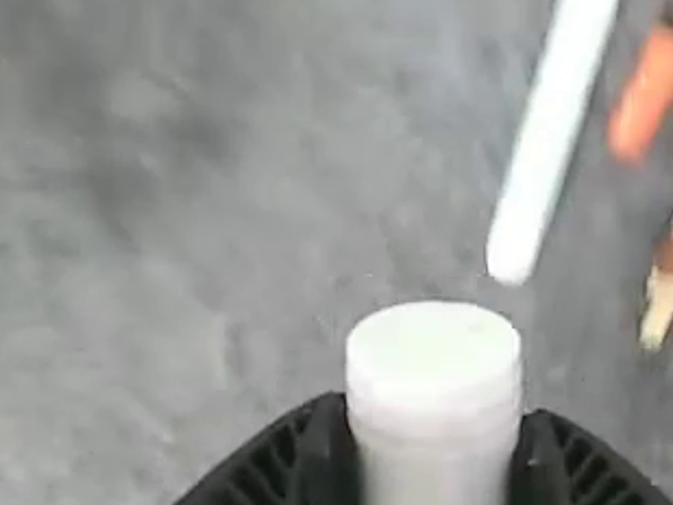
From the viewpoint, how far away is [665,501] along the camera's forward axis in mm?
106

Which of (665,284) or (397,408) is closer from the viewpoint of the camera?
(397,408)

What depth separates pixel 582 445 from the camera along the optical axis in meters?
0.12

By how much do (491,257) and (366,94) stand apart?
48 mm

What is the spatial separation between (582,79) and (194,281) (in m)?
0.10

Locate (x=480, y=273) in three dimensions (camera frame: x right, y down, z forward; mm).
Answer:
(34, 5, 232)

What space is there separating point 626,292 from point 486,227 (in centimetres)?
3.8

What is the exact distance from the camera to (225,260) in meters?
0.23

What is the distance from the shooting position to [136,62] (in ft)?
0.77

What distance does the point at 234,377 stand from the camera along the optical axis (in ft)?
0.77

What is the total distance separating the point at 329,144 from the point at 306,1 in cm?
3.3

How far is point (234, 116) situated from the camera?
23.4 centimetres

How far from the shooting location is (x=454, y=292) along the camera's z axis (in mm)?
233

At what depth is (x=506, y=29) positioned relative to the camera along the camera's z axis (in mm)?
230

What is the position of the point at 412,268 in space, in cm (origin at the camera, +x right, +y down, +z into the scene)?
(1.8, 0.4, 23.3)

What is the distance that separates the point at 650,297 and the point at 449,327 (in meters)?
0.12

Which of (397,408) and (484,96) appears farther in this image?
(484,96)

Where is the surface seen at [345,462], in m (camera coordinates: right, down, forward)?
(0.001, 0.026, 0.123)

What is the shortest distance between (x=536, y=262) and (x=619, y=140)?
36mm

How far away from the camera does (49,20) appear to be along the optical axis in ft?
0.77
